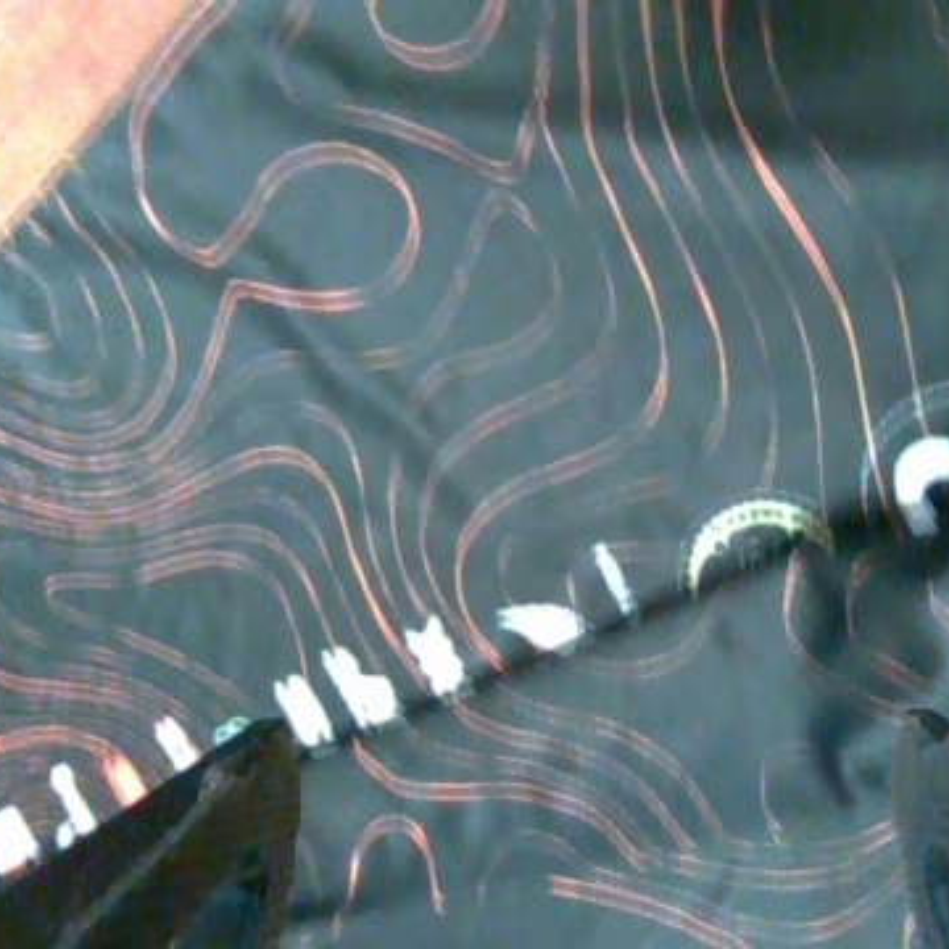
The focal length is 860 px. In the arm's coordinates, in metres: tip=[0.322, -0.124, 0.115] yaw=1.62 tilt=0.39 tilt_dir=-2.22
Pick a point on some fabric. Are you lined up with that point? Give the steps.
Fabric: at (412, 412)
Going straight down, the gripper lands at: (742, 523)
Gap right in the picture ≈ -0.091 m
Gap up in the picture ≈ 0.025 m
Picture right, in the arm's axes = (cos(yaw), sin(yaw)) = (cos(1.62), sin(1.62)) = (-0.049, 0.999)
Picture up, in the arm's axes = (-sin(yaw), cos(yaw)) = (-0.999, -0.049)
Move = gap right · picture right + gap up · picture up = -0.091 · (-0.049, 0.999) + 0.025 · (-0.999, -0.049) = (-0.021, -0.092) m
Goal = tip + move = (0.322, -0.124) + (-0.021, -0.092) = (0.301, -0.216) m
Length of the move = √((-0.021)² + (-0.092)²) = 0.094 m
Lined up (within 0.02 m)? 0.094 ≥ 0.02, so no
